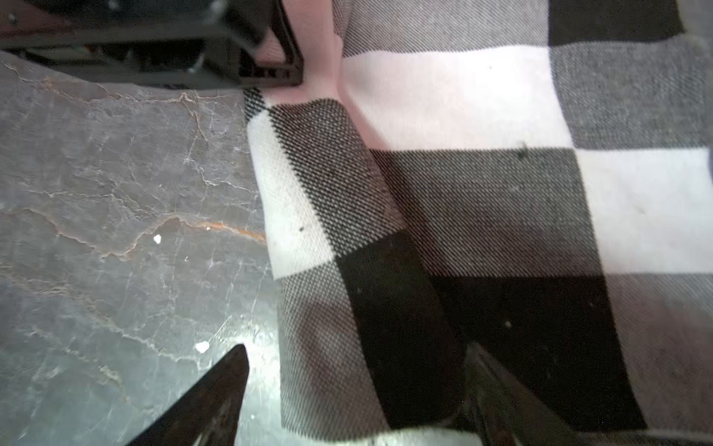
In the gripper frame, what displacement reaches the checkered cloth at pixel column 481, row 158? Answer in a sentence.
It's 8.1 centimeters to the right, 4.9 centimeters up and 9.8 centimeters forward.

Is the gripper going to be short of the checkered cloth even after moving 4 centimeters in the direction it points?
Yes

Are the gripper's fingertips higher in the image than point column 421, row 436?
Yes.

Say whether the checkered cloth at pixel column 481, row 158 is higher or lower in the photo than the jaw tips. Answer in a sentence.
The checkered cloth at pixel column 481, row 158 is higher in the photo.

